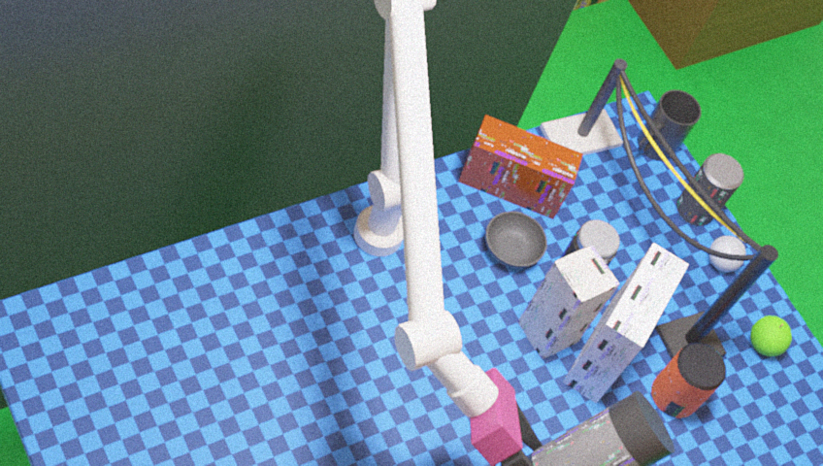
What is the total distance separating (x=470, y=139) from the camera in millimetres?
2594

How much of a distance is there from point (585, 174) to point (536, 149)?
16.1 centimetres

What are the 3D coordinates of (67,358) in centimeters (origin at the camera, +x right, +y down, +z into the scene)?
(-46.6, 17.0, 172.8)

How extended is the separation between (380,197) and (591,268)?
0.308 m

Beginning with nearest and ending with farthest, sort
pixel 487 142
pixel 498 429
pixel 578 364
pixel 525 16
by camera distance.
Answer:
pixel 498 429 → pixel 578 364 → pixel 487 142 → pixel 525 16

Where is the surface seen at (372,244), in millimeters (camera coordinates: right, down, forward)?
(-58, 16, 1882)

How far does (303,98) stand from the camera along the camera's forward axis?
2.154 m

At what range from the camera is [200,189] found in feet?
7.387

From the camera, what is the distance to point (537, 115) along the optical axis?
331.9cm

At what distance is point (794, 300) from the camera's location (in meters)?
3.187

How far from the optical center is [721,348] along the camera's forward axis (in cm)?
193.5

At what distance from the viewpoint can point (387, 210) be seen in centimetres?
182.5

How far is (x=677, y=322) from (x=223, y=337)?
68.6 cm

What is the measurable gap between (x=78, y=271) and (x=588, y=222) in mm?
970

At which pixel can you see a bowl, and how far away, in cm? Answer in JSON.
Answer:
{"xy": [515, 239], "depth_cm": 197.2}

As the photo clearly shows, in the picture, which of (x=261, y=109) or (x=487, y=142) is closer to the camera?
(x=487, y=142)

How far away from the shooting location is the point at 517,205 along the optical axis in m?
2.008

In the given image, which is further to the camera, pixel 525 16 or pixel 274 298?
pixel 525 16
